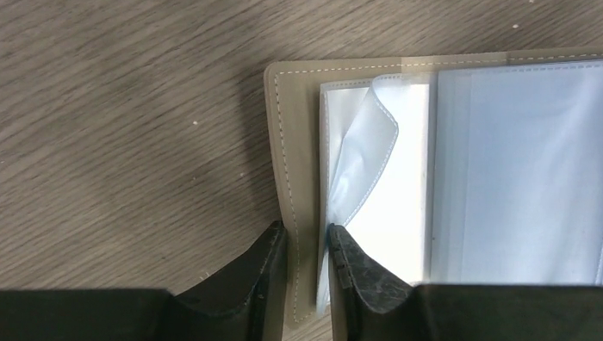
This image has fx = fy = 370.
Pixel column 126, row 86 sits 132 millimetres from the camera.
Pixel column 245, row 330 sits 66 millimetres from the camera.
Pixel column 15, row 27 sits 122 millimetres from the camera.
Pixel column 6, row 114 sits 127 millimetres from the camera.
Pixel column 540, row 55 sits 161 millimetres from the camera.
Pixel column 217, row 38 sits 135 millimetres from the camera.
